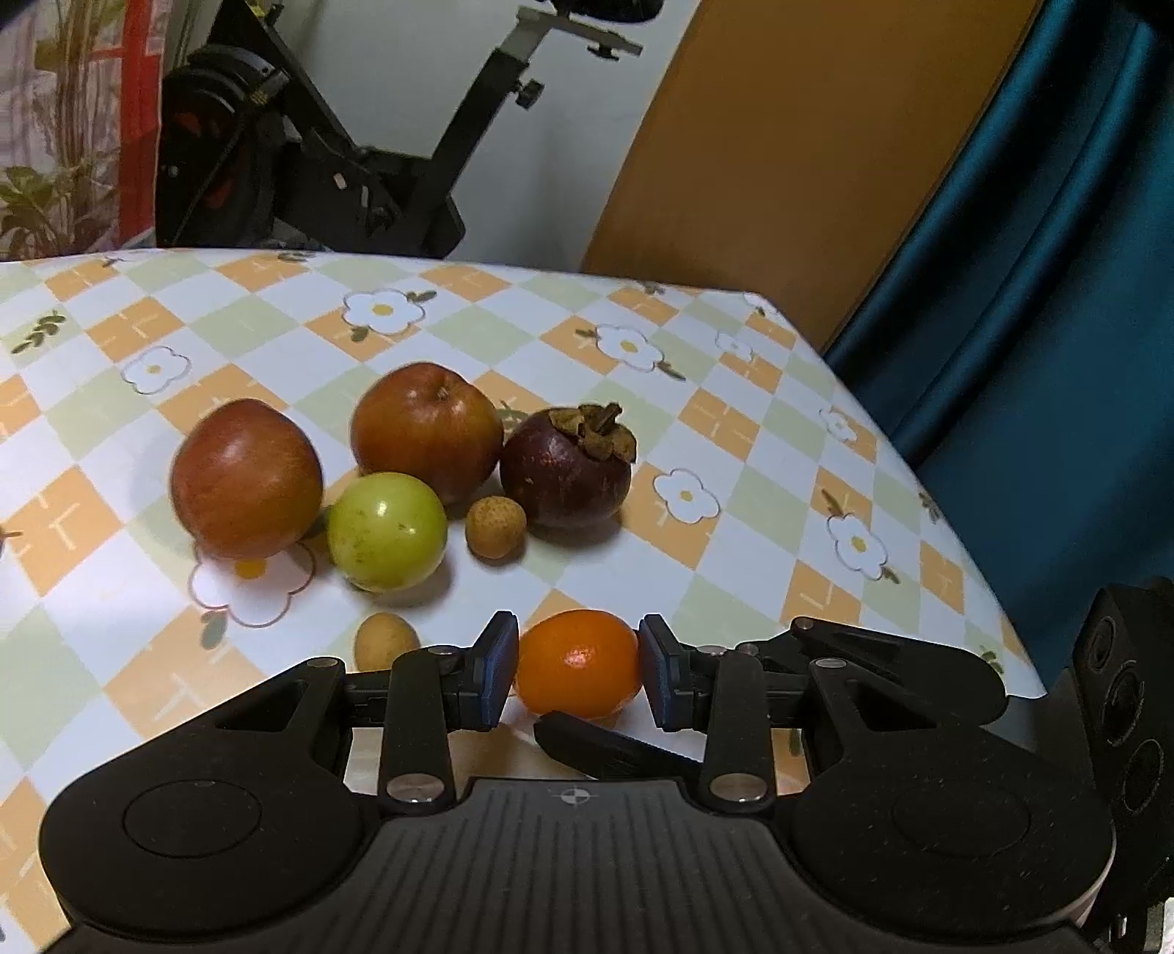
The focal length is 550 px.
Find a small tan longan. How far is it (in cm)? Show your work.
Location: (496, 529)
Endpoints: (464, 530), (527, 530)
Span in pixels = 527 - 464 = 63 px
Real span ≈ 2.6 cm
Depth = focal length × real span / span in pixels = 550 × 2.6 / 63 = 22.7 cm
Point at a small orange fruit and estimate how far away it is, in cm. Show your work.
Location: (578, 663)
Endpoints: (574, 716), (583, 609)
Span in pixels = √((583 - 574)² + (716 - 609)²) = 107 px
Real span ≈ 3.0 cm
Depth = focal length × real span / span in pixels = 550 × 3.0 / 107 = 15.4 cm
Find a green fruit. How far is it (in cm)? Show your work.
Location: (387, 530)
Endpoints: (387, 472), (387, 594)
Span in pixels = 594 - 472 = 122 px
Real span ≈ 4.5 cm
Depth = focal length × real span / span in pixels = 550 × 4.5 / 122 = 20.3 cm
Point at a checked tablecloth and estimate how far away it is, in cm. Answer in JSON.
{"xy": [742, 514], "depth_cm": 31.7}
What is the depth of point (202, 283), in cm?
28.6
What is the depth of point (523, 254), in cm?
115.8
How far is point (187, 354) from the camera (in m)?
0.25
